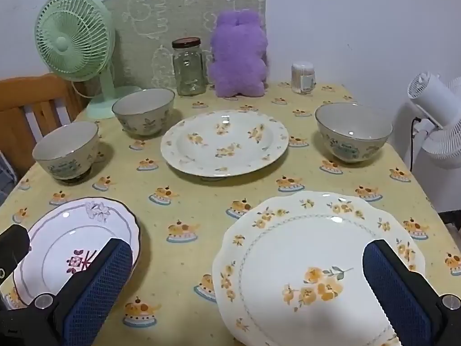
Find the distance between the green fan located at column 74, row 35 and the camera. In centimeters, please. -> 44.3cm
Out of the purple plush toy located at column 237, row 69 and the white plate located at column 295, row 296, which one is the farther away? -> the purple plush toy
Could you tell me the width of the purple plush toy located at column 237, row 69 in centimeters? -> 12.6cm
